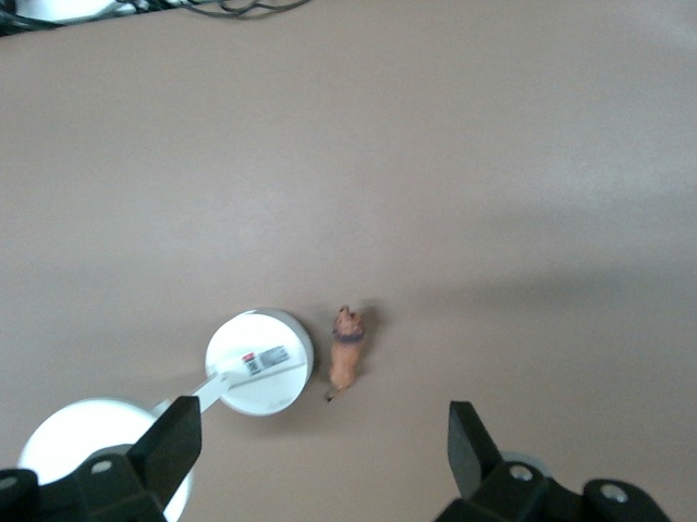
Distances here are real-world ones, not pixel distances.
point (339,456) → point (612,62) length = 53.4 cm
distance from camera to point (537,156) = 45.3 cm
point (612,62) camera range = 43.6 cm
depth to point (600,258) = 45.7 cm
